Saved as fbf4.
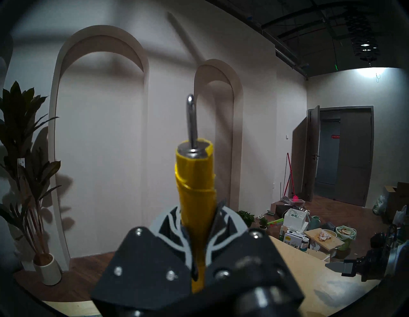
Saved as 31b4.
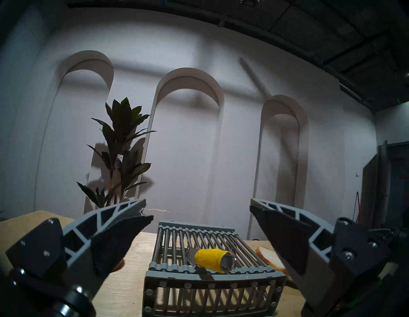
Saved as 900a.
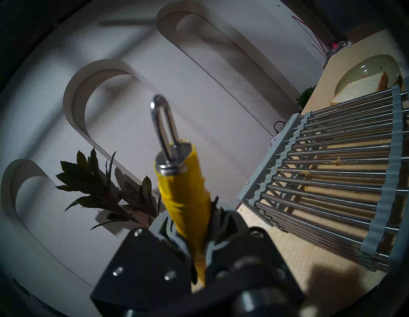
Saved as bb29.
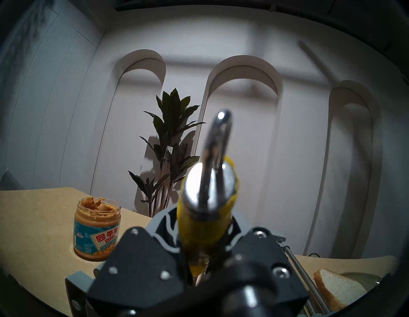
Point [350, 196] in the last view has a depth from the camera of 1.44 m.
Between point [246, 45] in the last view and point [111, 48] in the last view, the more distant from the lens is point [111, 48] in the last view.
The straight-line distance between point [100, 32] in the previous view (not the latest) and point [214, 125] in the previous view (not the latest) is 1.56 m.
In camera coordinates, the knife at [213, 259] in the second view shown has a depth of 0.16 m.
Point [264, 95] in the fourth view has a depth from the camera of 1.69 m.
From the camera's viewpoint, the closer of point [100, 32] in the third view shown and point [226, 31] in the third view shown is point [100, 32] in the third view shown.
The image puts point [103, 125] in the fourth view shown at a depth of 1.95 m.
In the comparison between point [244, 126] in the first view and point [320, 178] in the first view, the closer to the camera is point [244, 126] in the first view.
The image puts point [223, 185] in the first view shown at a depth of 2.27 m.
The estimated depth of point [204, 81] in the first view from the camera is 1.95 m.
